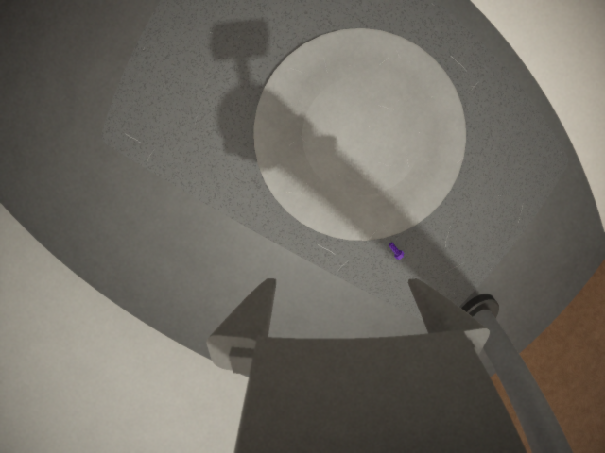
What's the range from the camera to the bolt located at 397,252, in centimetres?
38.3 cm
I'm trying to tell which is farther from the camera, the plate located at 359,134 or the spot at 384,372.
the plate located at 359,134
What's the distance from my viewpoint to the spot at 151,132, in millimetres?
324 mm
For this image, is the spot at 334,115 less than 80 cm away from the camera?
yes
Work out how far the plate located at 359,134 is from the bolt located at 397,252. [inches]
6.9 in
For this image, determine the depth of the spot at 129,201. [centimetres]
36.6 cm
